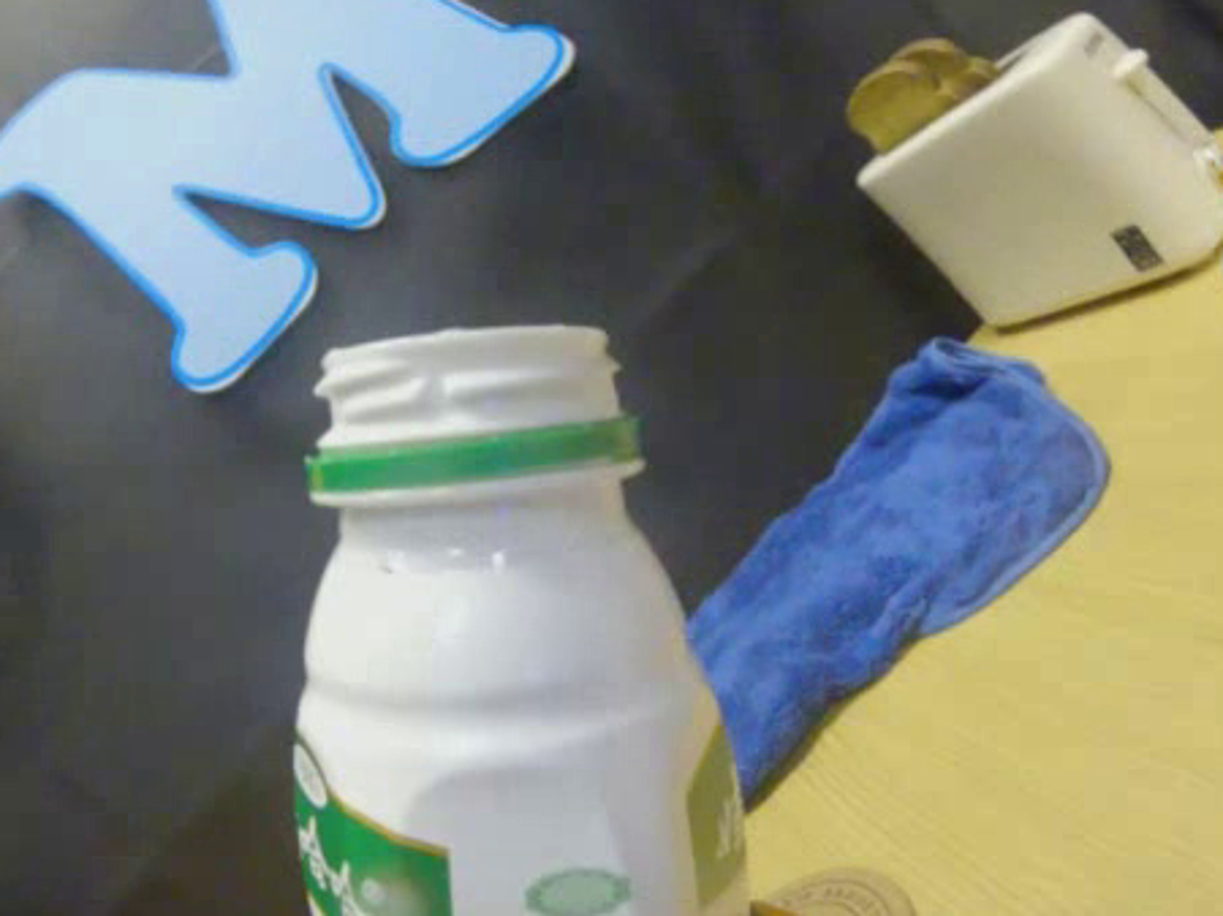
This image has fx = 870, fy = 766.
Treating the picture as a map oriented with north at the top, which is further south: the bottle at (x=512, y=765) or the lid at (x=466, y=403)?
the bottle
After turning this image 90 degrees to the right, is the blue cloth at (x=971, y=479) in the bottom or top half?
bottom
